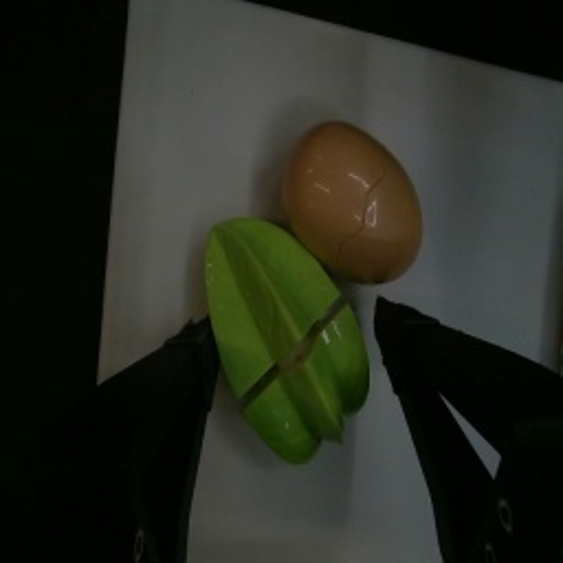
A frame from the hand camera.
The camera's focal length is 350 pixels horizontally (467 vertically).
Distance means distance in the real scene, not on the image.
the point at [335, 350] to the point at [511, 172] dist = 0.14 m
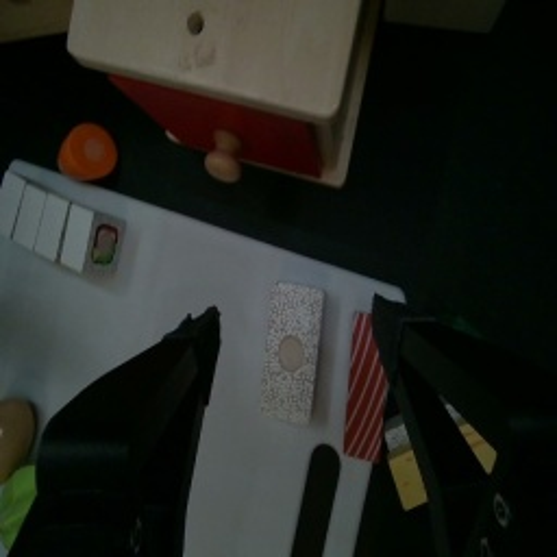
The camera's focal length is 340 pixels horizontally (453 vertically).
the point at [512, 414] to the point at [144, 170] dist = 0.29 m
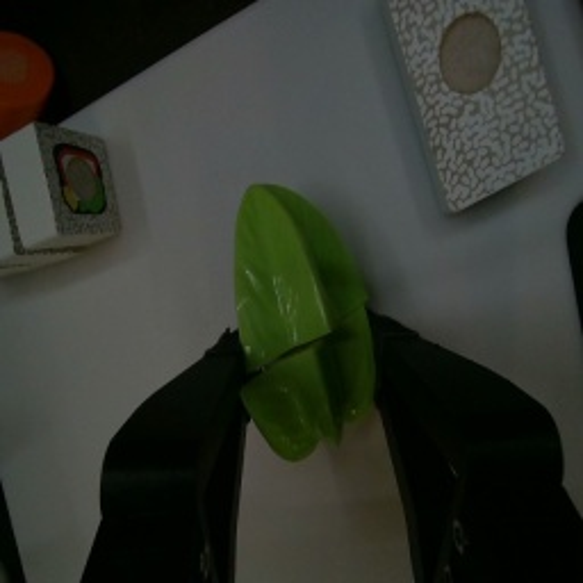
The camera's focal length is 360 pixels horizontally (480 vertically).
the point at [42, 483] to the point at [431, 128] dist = 0.27 m
